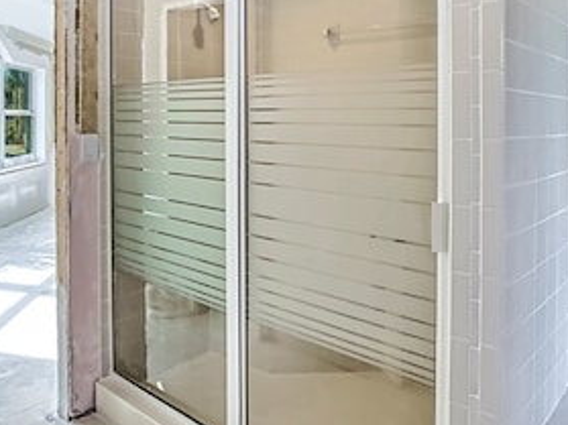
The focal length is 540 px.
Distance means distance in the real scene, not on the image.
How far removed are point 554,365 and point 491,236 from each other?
0.74 meters

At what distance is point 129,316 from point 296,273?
1.19m

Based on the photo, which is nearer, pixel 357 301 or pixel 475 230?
pixel 475 230

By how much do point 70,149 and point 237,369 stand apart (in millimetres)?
1230

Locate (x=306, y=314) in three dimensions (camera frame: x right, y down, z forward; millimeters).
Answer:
(88, 345, 1995)

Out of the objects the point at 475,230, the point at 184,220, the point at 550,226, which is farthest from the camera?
the point at 184,220

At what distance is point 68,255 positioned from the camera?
2.62 meters

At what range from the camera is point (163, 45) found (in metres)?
2.50

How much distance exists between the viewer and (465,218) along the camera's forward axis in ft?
4.58

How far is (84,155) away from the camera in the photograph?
2563 millimetres

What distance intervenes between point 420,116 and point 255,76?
2.35 feet

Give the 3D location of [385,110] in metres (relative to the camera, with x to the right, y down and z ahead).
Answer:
(0.32, -0.32, 1.65)

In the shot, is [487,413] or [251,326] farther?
[251,326]

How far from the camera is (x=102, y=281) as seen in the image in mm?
2757

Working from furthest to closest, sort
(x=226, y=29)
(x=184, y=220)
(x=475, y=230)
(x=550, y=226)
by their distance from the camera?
(x=184, y=220)
(x=226, y=29)
(x=550, y=226)
(x=475, y=230)

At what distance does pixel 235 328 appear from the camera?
7.26ft

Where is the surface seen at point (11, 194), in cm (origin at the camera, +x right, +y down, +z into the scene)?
(-362, -31, 755)

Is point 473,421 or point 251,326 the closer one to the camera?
point 473,421

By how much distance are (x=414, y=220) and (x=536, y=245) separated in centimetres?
36

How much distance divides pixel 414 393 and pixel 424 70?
100 centimetres

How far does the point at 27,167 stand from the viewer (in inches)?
320

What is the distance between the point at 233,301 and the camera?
2.20 metres

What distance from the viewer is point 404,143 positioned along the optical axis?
1.62 meters
